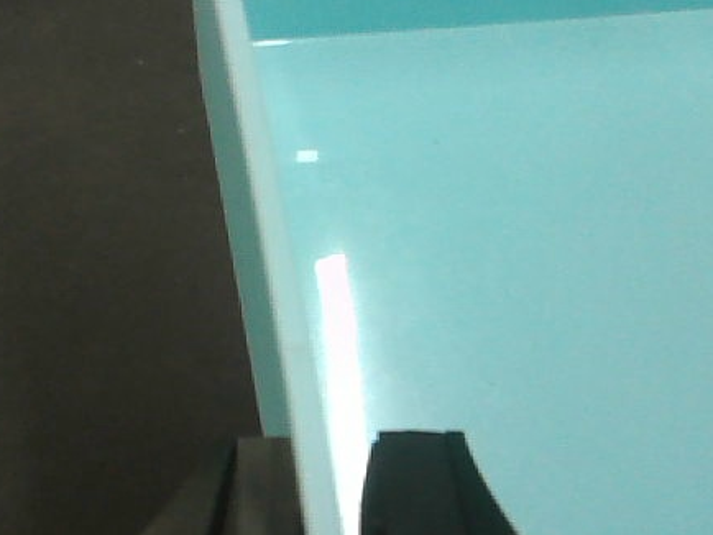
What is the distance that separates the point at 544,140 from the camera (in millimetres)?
237

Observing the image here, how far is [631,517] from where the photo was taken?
203 millimetres

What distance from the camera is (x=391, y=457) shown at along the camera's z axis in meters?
0.101

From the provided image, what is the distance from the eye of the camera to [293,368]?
10.9cm

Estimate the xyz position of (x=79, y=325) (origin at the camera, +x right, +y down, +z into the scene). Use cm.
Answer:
(-19.2, 4.1, 55.8)

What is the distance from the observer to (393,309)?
0.701 feet

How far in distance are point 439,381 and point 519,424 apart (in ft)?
0.074

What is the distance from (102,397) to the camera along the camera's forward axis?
0.536 meters

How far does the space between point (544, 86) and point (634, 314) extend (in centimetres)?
7.3

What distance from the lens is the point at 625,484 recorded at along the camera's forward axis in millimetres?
206

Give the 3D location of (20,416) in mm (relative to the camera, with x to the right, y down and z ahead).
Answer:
(-213, 94, 509)

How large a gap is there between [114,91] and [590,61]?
1.869ft

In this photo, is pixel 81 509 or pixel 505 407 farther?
pixel 81 509

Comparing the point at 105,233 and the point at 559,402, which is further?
the point at 105,233

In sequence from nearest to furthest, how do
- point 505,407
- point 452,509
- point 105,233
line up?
point 452,509
point 505,407
point 105,233

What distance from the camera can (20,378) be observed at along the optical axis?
0.532m

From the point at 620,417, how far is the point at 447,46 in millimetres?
117

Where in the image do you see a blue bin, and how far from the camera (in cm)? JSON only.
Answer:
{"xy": [559, 307], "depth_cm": 21.9}
